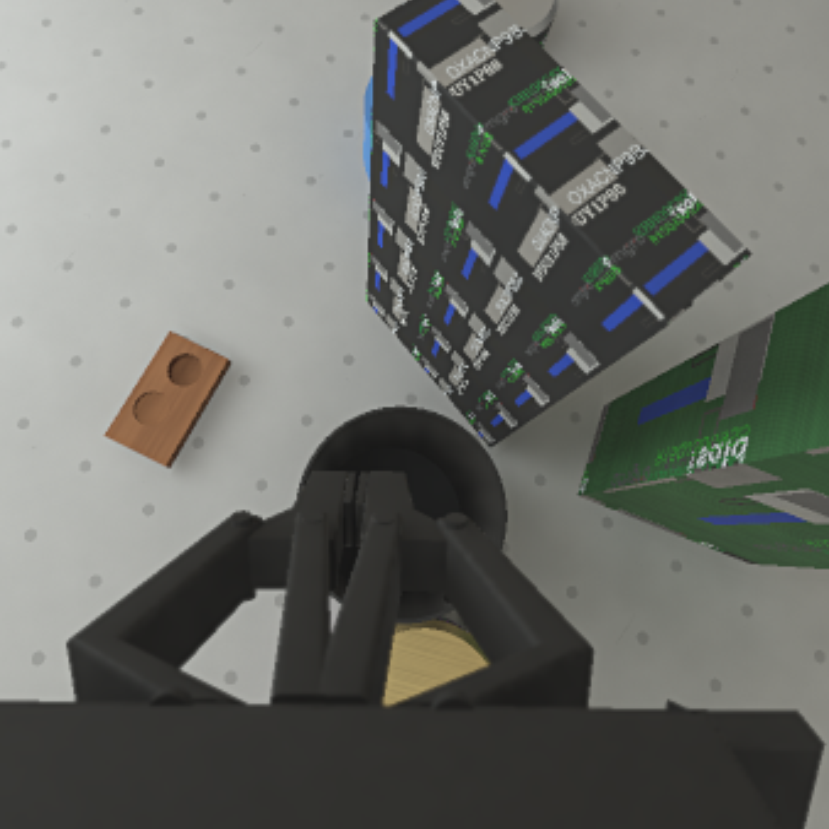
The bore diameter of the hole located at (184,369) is 0.8 inches.
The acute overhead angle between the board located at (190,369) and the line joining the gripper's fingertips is 65 degrees.
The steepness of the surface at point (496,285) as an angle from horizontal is 90 degrees.
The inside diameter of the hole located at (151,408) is 0.8 inches.
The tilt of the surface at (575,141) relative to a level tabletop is 0 degrees.
